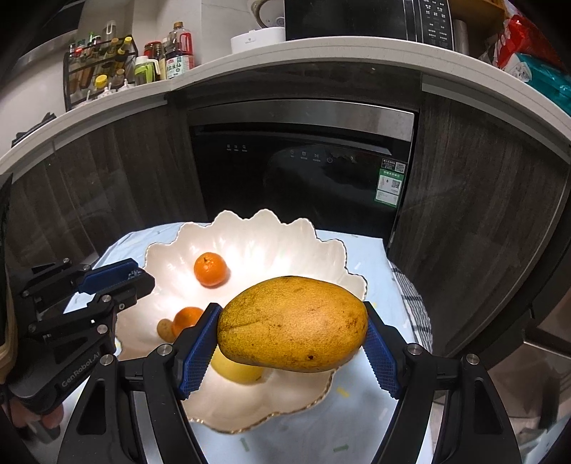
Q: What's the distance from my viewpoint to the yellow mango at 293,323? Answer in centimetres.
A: 8.8 centimetres.
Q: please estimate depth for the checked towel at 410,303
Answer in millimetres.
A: 264 millimetres.
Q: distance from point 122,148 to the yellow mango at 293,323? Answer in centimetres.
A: 63.6 centimetres.
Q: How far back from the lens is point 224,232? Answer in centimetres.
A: 31.9 centimetres.
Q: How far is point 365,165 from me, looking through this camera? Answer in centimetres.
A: 35.7 centimetres.
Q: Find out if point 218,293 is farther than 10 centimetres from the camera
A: Yes.
